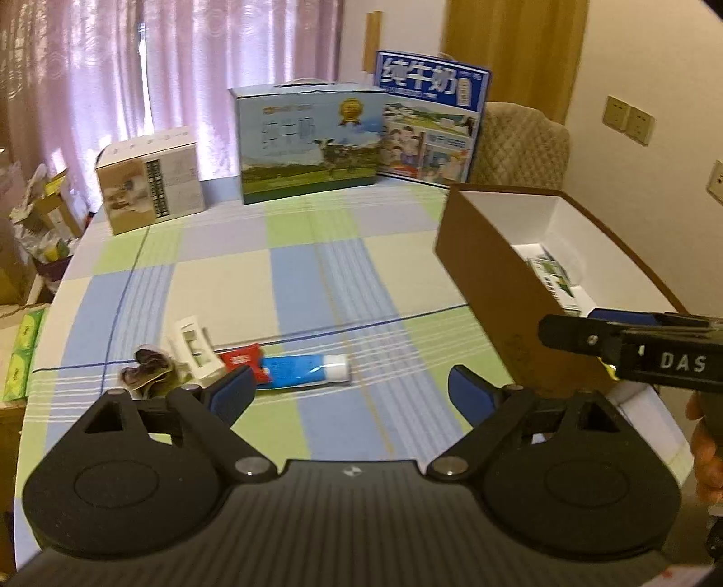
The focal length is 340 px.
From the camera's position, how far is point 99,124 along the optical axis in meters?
1.04

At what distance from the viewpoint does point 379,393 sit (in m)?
0.33

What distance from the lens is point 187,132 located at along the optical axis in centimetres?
51.1

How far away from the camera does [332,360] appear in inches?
12.79

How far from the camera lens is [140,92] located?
3.393 feet

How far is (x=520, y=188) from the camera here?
1.563 feet

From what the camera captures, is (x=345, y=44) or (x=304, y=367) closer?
(x=304, y=367)

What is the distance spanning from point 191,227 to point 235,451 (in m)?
0.54

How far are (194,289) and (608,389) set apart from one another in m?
0.48

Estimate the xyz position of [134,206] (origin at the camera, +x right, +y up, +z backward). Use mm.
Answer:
(-373, 138, -477)

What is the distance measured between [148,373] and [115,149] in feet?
1.47

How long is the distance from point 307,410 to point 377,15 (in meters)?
1.08

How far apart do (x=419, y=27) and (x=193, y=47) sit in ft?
3.17

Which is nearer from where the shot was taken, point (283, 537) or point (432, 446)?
point (283, 537)

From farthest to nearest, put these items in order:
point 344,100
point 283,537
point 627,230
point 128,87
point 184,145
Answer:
point 128,87 → point 627,230 → point 344,100 → point 184,145 → point 283,537

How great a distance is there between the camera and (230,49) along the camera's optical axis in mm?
1106

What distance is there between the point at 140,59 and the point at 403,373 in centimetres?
150.6

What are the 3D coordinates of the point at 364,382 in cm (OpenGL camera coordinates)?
(1.2, -9.8, -33.9)

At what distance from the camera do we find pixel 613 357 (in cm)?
11.9

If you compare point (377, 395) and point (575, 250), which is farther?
point (575, 250)

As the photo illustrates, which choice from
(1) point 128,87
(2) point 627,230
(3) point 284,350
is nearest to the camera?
(3) point 284,350

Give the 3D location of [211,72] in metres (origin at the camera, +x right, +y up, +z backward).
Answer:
(-0.602, 0.910, -1.129)

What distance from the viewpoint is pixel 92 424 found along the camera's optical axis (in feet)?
0.21
